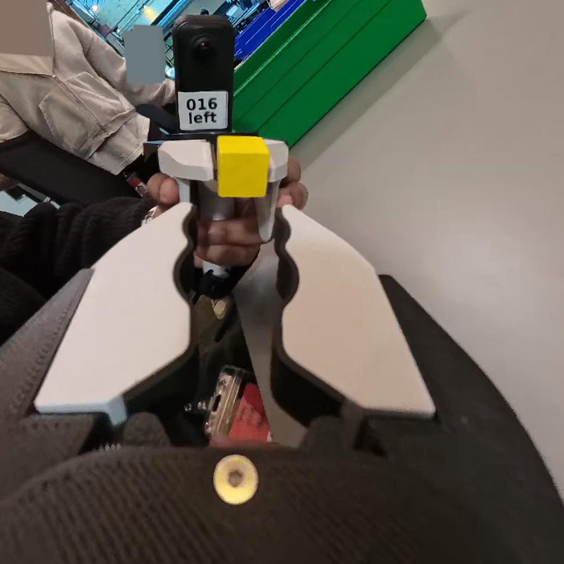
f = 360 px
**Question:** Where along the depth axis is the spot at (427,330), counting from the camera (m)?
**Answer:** 0.087 m, roughly.

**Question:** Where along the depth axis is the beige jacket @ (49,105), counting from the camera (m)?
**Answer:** 0.963 m, roughly.

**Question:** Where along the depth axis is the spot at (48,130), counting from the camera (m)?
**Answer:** 1.043 m, roughly.

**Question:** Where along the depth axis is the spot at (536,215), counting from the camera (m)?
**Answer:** 0.195 m, roughly.

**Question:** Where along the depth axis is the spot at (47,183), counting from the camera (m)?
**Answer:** 0.903 m, roughly.

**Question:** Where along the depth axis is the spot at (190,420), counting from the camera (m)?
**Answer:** 0.355 m, roughly.

